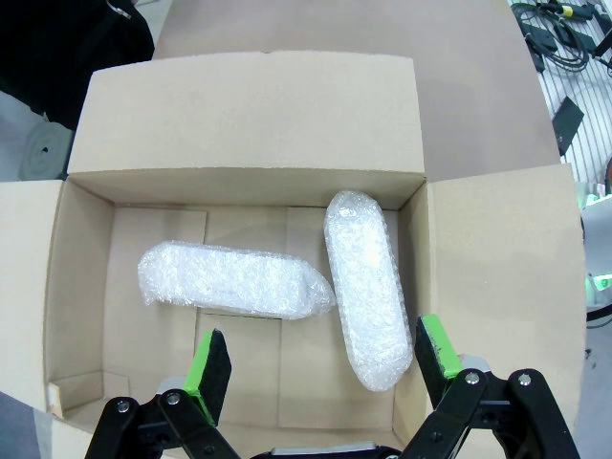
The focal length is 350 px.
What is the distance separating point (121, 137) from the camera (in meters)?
0.289

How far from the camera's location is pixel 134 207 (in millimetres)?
384

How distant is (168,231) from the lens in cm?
37.8

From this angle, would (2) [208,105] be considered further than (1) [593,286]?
No

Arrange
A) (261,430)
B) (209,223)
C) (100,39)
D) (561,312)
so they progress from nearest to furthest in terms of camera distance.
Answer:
(561,312)
(261,430)
(209,223)
(100,39)

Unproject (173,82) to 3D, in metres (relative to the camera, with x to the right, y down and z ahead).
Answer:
(-0.126, -0.145, 0.297)

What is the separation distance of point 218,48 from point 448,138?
0.334 metres

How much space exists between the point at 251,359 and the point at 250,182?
184 millimetres

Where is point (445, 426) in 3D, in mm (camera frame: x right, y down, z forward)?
(35, 48, 71)

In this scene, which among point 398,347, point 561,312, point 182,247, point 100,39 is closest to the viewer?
point 561,312

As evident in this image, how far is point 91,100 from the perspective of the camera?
29.8cm

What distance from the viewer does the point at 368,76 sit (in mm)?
292

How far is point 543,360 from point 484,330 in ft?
0.184

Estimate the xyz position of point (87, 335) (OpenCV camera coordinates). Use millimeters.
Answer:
(-247, 116, 328)

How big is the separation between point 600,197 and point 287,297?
65.6 cm

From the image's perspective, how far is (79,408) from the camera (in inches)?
11.29

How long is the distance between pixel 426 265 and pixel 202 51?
408 millimetres

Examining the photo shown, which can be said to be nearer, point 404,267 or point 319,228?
point 404,267

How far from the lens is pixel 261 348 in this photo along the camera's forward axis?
1.152 feet

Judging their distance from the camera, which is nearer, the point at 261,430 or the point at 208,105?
the point at 208,105

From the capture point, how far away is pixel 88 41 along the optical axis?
1.465 feet

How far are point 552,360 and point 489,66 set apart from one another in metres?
0.416

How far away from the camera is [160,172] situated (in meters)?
0.292
